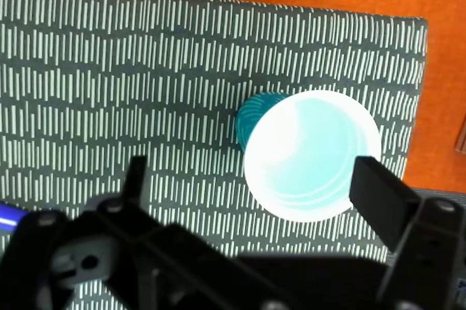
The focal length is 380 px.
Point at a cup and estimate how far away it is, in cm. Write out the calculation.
Position in the image: (306, 131)
Endpoints: (244, 159), (381, 152)
Size in the image = √((381 − 244)² + (159 − 152)²) = 137 px
True size ≈ 10.1 cm
Distance from the camera = focal length × true size / size in the image = 380 × 10.1 / 137 = 28.0 cm
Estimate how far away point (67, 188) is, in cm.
37.3
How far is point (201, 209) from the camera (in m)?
0.40
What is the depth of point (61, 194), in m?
0.37
